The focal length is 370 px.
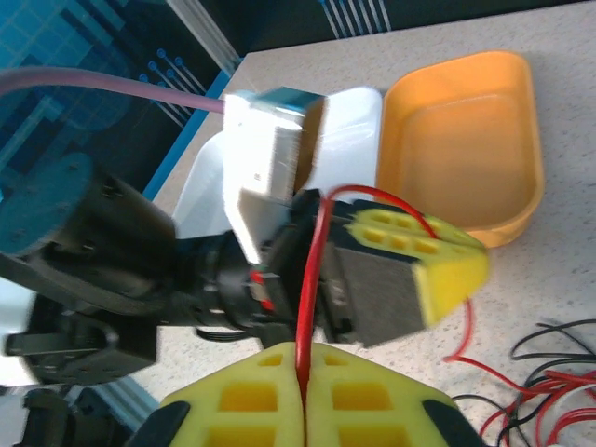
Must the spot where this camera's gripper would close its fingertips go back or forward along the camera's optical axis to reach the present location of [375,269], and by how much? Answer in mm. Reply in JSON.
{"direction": "forward", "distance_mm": 63}

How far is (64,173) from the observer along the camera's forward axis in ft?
0.550

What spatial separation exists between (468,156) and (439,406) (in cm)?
44.1

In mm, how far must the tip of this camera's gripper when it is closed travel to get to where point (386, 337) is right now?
89

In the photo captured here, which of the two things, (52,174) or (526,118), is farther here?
(526,118)

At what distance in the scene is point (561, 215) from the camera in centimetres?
36.5

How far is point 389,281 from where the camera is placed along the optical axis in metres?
0.156

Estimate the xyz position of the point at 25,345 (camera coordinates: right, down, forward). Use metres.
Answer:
(-0.140, 0.061, 0.184)

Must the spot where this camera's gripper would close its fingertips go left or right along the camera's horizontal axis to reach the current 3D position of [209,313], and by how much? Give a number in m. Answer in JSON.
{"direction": "left", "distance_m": 0.050}

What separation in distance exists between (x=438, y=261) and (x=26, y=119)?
74.0cm

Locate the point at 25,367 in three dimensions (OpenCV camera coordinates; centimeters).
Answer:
(-15.4, 7.9, 20.3)

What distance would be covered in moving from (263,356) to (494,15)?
2.147 ft

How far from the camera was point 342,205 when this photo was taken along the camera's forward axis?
0.625 ft

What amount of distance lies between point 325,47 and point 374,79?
0.176 metres

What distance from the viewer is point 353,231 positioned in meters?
0.169

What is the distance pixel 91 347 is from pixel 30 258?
71 mm

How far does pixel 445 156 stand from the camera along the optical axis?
460 mm

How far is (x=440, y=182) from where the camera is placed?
0.446 metres

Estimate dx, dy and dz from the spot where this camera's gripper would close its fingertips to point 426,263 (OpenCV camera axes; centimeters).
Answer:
(5.1, -2.0, 5.8)

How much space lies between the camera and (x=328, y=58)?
0.698m

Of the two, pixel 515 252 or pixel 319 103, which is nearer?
pixel 319 103

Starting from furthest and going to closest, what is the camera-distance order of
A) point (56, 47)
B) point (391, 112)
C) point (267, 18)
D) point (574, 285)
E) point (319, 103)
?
1. point (267, 18)
2. point (56, 47)
3. point (391, 112)
4. point (574, 285)
5. point (319, 103)

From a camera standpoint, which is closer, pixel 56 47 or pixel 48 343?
pixel 48 343

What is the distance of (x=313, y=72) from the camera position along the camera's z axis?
69.8 centimetres

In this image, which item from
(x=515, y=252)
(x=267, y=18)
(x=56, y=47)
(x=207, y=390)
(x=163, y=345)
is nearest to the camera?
(x=207, y=390)

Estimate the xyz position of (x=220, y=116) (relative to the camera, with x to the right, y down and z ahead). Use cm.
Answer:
(-17.1, -23.9, 78.8)

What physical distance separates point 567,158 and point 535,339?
201 millimetres
